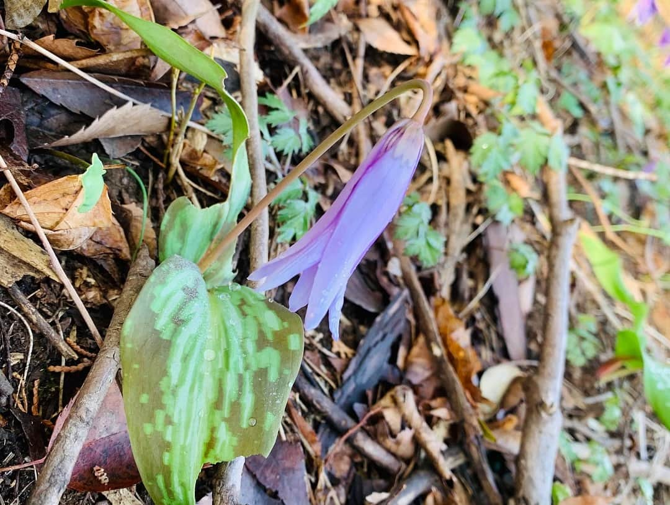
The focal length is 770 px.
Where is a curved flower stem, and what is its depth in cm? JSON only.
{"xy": [316, 156], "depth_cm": 16.1}
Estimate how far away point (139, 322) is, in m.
0.14
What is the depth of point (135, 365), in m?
0.14
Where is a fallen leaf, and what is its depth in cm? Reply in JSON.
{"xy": [101, 98], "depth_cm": 19.2}
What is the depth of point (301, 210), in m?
0.21
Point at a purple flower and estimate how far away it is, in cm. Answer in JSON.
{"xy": [348, 227], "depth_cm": 16.0}
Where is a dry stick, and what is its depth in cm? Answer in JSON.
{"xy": [303, 61], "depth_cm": 24.9}
